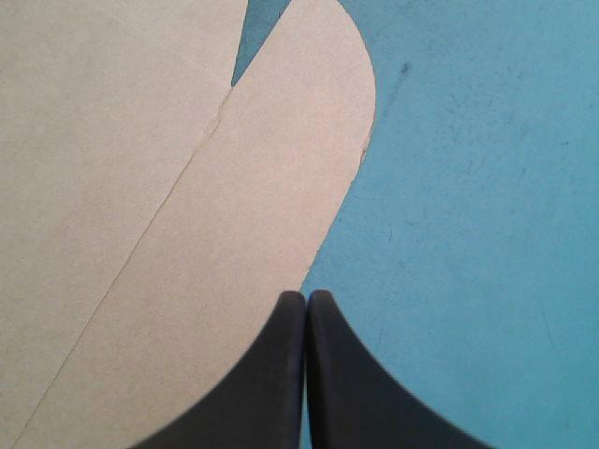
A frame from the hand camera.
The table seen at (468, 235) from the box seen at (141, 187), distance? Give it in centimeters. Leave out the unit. 21.3
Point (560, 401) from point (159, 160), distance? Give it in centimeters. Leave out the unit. 29.7
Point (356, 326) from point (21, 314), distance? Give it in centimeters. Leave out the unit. 18.7
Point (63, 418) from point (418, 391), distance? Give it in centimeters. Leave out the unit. 20.0
